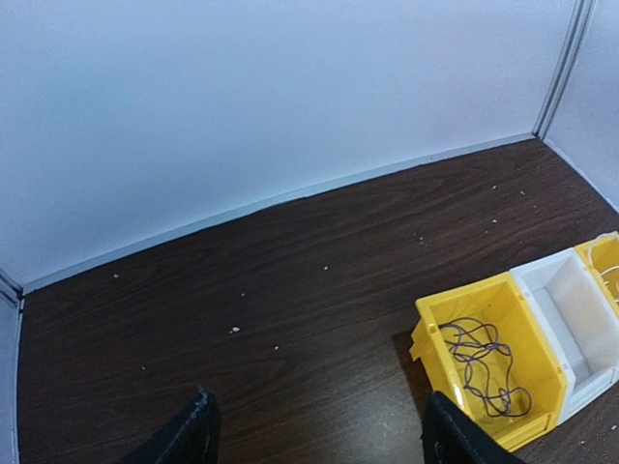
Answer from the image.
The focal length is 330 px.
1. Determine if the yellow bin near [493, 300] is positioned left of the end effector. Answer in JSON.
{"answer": false}
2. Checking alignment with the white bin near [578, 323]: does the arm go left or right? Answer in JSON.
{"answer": "right"}
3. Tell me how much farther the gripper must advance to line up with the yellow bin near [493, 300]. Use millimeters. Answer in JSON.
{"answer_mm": 214}
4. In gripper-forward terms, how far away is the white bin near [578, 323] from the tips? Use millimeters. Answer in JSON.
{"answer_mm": 188}
